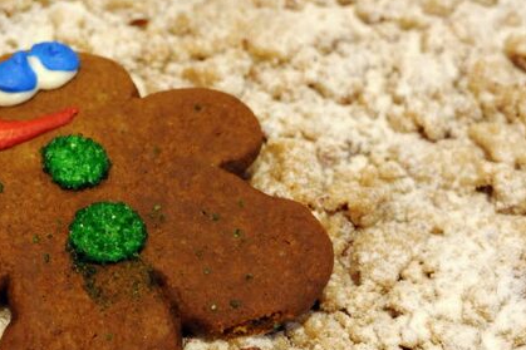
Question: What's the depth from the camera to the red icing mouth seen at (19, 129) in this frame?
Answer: 0.373 metres.

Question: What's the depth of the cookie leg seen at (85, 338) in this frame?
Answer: 0.348 metres.

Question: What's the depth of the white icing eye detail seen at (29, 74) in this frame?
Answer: 0.378 metres.

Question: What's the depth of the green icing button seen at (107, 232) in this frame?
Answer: 0.354 metres.

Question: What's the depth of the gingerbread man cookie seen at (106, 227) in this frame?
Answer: 0.355 metres.

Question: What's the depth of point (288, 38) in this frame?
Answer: 0.402 metres.

